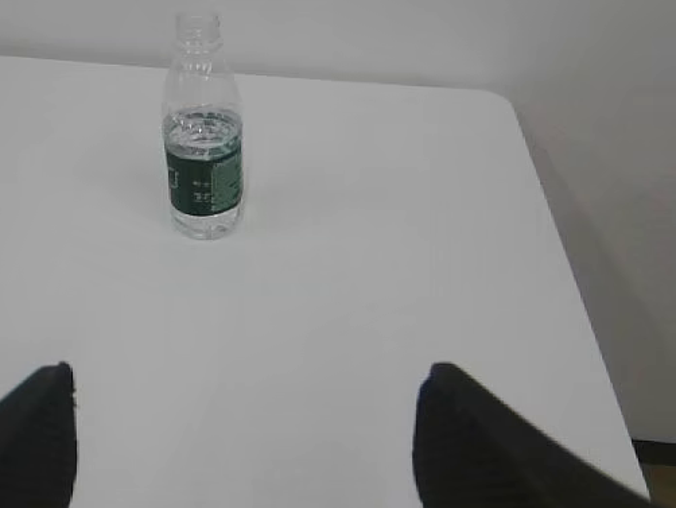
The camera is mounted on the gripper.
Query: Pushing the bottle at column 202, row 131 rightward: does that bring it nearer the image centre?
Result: yes
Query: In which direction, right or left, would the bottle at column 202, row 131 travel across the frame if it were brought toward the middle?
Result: right
